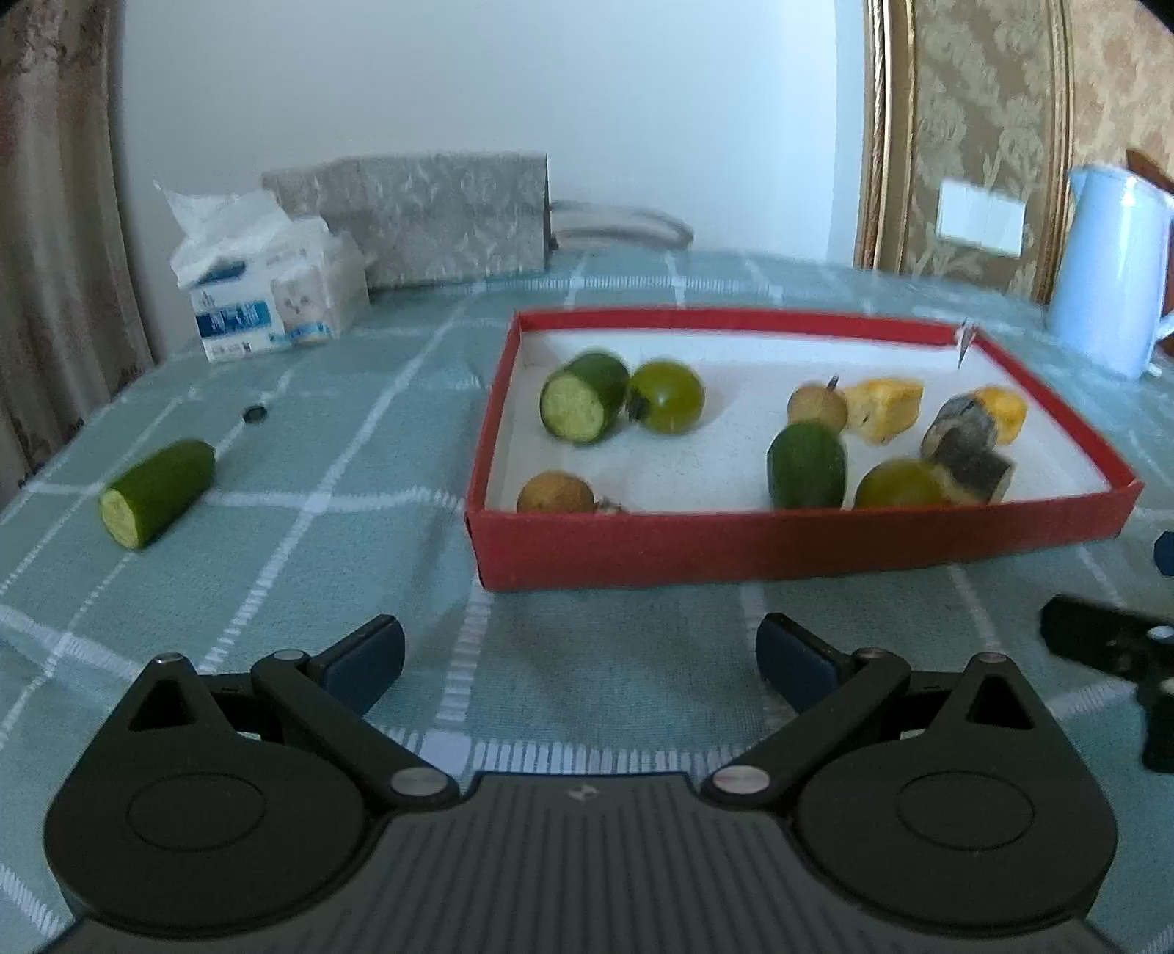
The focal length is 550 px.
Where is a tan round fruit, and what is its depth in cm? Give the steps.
Location: (556, 492)
Edges: (521, 492), (593, 492)
Size in the image = 593 − 521 = 72 px
Physical size ≈ 2.4 cm
Depth = focal length × physical size / size in the image = 550 × 2.4 / 72 = 18.3 cm
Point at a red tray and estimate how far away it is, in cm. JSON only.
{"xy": [523, 551], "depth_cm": 16.5}
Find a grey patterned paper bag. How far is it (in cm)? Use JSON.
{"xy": [458, 216], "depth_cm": 45.7}
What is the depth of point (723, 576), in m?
0.173
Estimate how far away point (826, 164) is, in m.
0.649
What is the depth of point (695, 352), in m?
0.316
